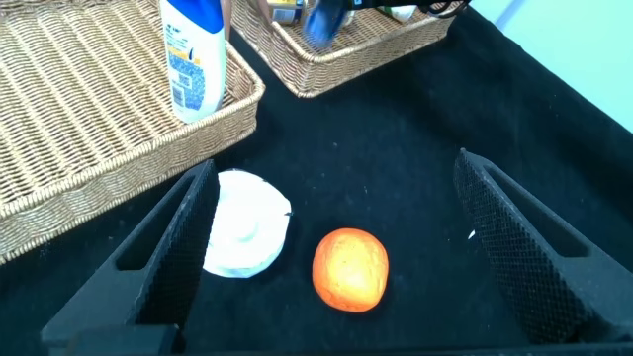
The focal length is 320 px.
The orange at pixel <350, 263> has a width of 0.07 metres.
Comparing the orange at pixel <350, 263> with the white lid at pixel <251, 219>, the object at greater depth is the white lid.
